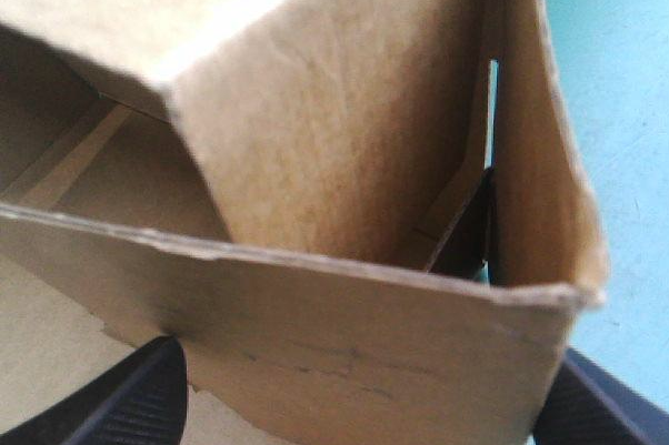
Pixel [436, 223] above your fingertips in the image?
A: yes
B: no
A
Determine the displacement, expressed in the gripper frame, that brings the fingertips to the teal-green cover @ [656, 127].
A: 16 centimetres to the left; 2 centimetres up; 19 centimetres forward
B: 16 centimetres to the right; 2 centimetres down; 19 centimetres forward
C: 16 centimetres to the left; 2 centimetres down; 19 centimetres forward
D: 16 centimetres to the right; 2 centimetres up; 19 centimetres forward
D
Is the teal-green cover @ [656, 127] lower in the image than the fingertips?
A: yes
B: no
B
